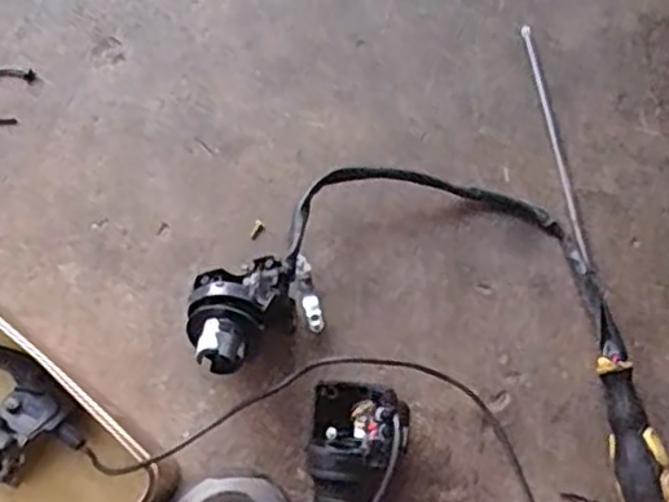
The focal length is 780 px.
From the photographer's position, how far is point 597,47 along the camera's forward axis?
1.767ft

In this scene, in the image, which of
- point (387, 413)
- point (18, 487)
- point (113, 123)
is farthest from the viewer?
point (113, 123)

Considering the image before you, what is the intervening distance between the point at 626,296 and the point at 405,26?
0.24m

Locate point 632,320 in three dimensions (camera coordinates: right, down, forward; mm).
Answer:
(194, 45, 498)

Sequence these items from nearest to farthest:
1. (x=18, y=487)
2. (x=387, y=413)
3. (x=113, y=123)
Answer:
1. (x=387, y=413)
2. (x=18, y=487)
3. (x=113, y=123)

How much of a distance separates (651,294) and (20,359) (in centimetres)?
40.7

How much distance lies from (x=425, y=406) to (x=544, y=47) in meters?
0.26

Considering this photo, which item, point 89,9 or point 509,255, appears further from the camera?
point 89,9

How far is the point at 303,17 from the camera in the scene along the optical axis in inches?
21.82

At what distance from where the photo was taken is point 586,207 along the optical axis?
0.52m

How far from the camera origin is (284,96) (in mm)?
543

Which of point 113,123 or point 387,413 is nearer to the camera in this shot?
point 387,413

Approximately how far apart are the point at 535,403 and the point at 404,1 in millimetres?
292

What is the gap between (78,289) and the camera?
0.52m

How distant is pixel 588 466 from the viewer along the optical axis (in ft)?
1.59

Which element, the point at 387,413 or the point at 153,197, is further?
the point at 153,197

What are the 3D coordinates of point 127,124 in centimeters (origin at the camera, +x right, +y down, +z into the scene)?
(-14.4, -8.8, 54.7)

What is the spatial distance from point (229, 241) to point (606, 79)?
0.28 m

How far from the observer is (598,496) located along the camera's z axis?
481mm

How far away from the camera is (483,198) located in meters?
0.52

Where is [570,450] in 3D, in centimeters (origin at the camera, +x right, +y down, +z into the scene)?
(14.9, 12.7, 48.7)

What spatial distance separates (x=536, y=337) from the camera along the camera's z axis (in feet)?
1.65

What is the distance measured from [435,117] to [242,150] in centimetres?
13.5
